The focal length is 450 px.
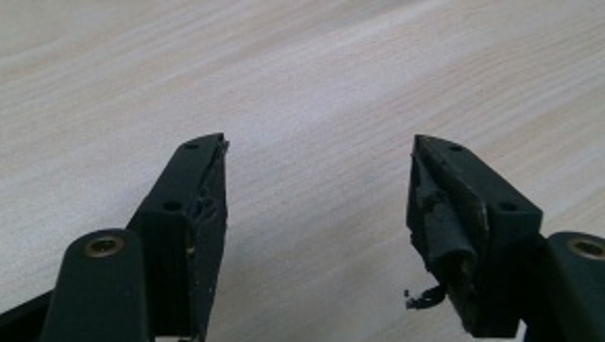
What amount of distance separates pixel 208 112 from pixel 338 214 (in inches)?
2.04

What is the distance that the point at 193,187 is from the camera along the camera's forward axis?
0.079m

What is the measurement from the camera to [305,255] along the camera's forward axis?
0.124 metres

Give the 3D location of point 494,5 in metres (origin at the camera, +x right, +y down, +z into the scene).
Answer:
(0.074, -0.064, 0.174)

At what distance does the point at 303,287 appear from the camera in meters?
0.121

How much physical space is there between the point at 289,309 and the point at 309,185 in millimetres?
35

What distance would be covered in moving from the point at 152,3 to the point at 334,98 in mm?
75

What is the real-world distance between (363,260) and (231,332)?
0.040m

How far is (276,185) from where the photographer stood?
0.434ft

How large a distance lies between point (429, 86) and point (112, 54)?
10.7cm

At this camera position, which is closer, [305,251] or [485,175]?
[485,175]

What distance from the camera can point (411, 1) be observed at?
0.170 metres

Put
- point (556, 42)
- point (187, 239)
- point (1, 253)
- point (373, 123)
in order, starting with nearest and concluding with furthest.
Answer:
1. point (187, 239)
2. point (1, 253)
3. point (373, 123)
4. point (556, 42)

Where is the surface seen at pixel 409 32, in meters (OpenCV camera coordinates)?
(0.039, -0.051, 0.163)

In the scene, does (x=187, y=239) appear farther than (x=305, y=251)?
No

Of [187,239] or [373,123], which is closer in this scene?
[187,239]

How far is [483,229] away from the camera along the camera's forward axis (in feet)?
0.246

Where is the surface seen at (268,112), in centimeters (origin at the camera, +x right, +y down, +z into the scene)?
(-1.1, -1.9, 14.3)

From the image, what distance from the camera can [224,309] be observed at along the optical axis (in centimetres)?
11.7

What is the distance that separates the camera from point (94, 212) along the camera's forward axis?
124 millimetres

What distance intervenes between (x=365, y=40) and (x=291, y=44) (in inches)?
1.06

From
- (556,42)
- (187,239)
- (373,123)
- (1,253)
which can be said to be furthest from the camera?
(556,42)

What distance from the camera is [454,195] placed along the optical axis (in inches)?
3.38
